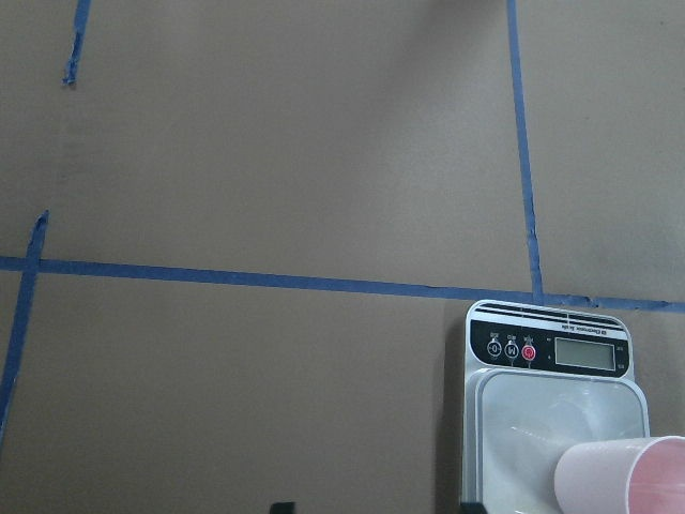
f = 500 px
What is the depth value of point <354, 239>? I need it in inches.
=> 16.1 inches.
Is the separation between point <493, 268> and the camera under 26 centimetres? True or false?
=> False.
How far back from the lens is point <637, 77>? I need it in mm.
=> 521 millimetres.
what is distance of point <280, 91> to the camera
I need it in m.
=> 0.430 metres.
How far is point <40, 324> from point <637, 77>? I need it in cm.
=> 59.8 centimetres.
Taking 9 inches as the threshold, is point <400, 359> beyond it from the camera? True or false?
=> True.
